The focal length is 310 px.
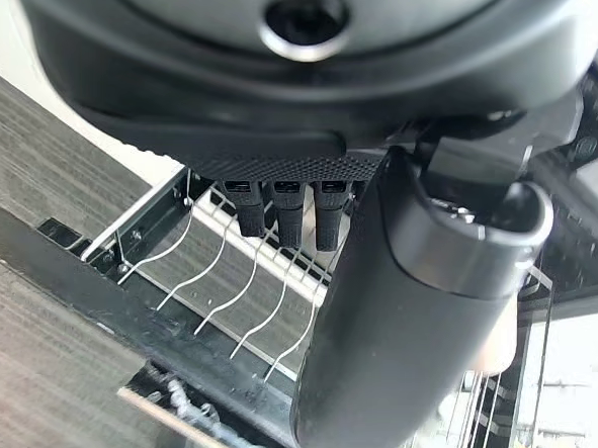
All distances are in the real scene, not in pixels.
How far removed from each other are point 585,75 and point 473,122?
0.304 m

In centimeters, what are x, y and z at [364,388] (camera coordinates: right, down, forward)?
(1.7, 4.4, 7.8)

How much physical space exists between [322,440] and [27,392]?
28.50 inches

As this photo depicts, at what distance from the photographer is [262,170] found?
9.1 cm

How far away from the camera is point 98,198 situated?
724 millimetres

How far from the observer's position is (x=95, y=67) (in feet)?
0.166

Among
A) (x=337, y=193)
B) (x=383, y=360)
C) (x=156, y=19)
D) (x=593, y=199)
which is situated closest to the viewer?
(x=156, y=19)

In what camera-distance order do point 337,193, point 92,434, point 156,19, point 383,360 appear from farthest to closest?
point 92,434, point 337,193, point 383,360, point 156,19

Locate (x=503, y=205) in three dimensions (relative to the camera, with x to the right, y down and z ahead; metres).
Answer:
(0.039, -0.003, 0.056)

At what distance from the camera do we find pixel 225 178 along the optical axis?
0.097m

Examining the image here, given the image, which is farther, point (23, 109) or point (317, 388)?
point (23, 109)

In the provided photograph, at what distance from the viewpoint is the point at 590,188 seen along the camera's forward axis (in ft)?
1.010

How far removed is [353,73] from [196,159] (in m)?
0.043

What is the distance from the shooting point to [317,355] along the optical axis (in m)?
0.087

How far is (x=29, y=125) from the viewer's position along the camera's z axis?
28.72 inches

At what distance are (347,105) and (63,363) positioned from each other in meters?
0.763

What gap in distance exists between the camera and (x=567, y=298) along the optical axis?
1.387 feet

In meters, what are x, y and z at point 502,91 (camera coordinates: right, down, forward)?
(0.032, -0.021, 0.048)

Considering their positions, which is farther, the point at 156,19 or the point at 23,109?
the point at 23,109

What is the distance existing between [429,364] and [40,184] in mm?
864

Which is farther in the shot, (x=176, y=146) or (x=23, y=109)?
(x=23, y=109)

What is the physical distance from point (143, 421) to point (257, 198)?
0.671m

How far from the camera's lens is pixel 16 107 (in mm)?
733
